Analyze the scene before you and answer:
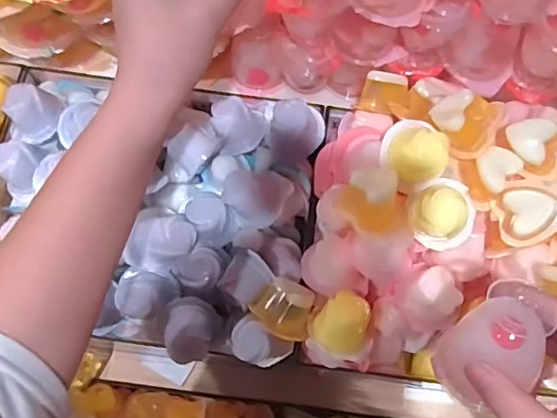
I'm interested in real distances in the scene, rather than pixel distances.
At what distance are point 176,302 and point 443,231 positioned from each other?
0.791 feet

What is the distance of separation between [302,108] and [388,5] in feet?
0.39

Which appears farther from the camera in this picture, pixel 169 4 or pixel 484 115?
pixel 484 115

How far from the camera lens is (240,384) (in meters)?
0.64

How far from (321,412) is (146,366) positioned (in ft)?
0.71

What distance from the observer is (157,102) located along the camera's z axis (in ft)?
1.21

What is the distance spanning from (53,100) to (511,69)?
0.43 meters

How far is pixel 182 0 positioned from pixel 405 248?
25.9cm

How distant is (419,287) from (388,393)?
24.7 centimetres

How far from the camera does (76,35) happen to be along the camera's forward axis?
52.8 centimetres

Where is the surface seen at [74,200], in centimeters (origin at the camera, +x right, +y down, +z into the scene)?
(-12.7, -0.5, 35.0)

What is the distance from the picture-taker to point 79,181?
35.0 cm

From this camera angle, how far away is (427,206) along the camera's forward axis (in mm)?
437

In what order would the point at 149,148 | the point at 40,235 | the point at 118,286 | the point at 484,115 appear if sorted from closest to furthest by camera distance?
the point at 40,235 < the point at 149,148 < the point at 484,115 < the point at 118,286

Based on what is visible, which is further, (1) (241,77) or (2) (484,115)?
(1) (241,77)

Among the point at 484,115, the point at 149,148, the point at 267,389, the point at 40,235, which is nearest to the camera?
the point at 40,235

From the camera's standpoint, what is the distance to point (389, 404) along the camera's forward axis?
0.64 metres

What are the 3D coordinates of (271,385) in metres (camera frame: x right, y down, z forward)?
(-0.008, 0.204, 0.635)

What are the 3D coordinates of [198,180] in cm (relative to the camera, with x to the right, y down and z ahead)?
(-8.0, -2.9, 55.5)

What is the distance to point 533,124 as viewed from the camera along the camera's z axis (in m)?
0.42

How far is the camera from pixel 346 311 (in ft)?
1.51

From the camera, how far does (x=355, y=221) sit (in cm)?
45.4

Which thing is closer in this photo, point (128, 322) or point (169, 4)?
point (169, 4)
